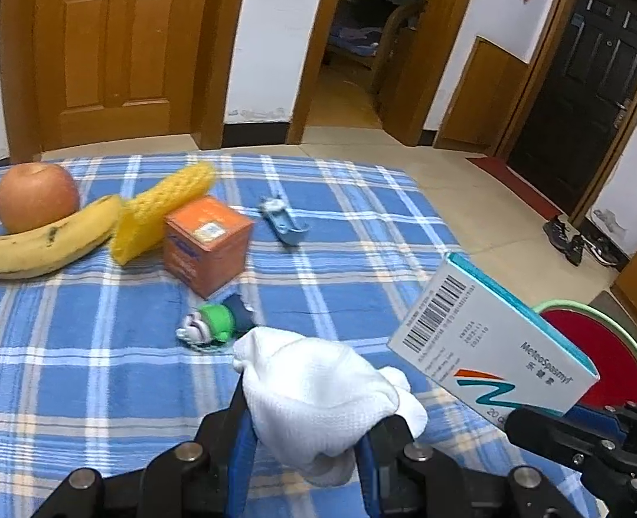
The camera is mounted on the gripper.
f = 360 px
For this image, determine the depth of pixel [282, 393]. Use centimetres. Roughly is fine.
I'd say 9 centimetres.
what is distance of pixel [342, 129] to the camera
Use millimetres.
I'd say 2211 millimetres.
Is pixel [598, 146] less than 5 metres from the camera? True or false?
true
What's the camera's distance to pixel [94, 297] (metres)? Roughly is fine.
About 0.22 metres.
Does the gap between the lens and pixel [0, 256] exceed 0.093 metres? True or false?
true
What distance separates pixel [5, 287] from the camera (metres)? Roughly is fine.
Roughly 0.20 metres.
